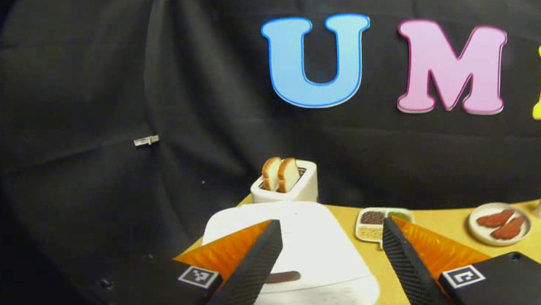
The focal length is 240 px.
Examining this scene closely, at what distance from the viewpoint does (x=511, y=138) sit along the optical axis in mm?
427

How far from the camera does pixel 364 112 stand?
62.3cm

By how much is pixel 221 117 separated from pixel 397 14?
2.245 feet

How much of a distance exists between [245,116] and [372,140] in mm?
421

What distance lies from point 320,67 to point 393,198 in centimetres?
53.6

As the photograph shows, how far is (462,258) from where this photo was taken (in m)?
0.073

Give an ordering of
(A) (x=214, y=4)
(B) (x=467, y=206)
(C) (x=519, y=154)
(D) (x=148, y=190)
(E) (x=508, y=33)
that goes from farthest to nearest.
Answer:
(D) (x=148, y=190)
(A) (x=214, y=4)
(B) (x=467, y=206)
(C) (x=519, y=154)
(E) (x=508, y=33)

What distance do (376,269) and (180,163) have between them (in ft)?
2.677

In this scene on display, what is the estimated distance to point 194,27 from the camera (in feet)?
2.314

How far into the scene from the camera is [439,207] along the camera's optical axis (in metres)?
0.621

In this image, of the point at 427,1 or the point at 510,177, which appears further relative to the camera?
the point at 510,177

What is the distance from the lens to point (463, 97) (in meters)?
0.473

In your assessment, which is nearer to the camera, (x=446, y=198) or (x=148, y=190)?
(x=446, y=198)

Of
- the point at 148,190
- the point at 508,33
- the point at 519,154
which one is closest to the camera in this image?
the point at 508,33

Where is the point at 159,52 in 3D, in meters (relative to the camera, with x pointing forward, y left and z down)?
(0.774, 0.470, -0.406)

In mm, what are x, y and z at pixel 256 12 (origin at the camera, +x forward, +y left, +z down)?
(633, 74, -501)

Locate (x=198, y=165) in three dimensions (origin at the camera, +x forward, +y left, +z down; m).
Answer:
(0.932, 0.299, 0.067)

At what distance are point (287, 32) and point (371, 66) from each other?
0.932ft

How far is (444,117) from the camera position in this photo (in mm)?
523

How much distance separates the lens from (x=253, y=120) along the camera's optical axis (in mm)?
775

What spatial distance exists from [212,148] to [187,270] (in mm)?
818

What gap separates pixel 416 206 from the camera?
2.161ft

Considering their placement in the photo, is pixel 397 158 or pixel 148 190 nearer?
pixel 397 158
